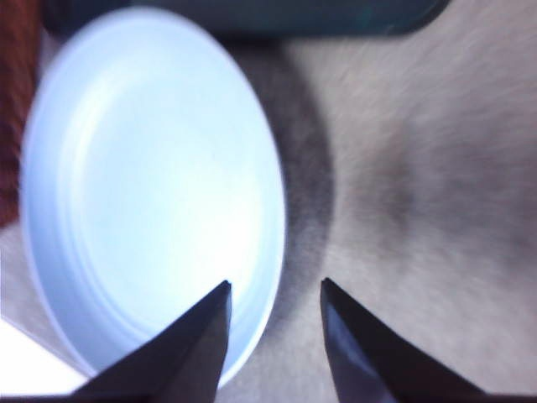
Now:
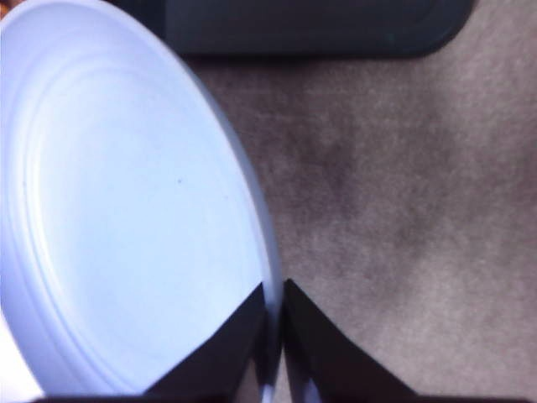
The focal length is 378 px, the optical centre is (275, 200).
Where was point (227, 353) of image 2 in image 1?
on the gripper
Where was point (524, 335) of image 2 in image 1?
[525, 365]
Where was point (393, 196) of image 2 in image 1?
[376, 199]
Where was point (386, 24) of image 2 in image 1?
out of view
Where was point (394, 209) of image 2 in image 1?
[377, 215]
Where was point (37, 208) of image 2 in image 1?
out of view
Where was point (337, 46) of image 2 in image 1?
[309, 19]
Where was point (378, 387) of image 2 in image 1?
on the gripper
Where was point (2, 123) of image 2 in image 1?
out of view
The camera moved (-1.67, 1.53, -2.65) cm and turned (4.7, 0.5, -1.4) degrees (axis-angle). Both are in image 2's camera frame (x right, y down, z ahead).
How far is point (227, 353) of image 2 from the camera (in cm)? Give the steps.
Match in image 1: it moves with the camera, so can't triangulate
Estimated depth ≈ 7.8 cm
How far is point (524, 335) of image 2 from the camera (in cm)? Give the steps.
Match in image 1: (525, 365)
Lens distortion: small
With the camera's turn undone = (525, 365) rotated by (-4.7, -0.5, 1.4) degrees = (526, 409)
Shift in y = 409 − 335 = 74 px
Pixels from centre = 409 − 200 = 209 px
Depth = (focal length × move down − pixels from centre × move ahead) / shift = (378 × 1.53 − 209 × (-2.65)) / 74 = (578.34 − (-553.85)) / 74 = 1132.19 / 74 = 15.3 cm
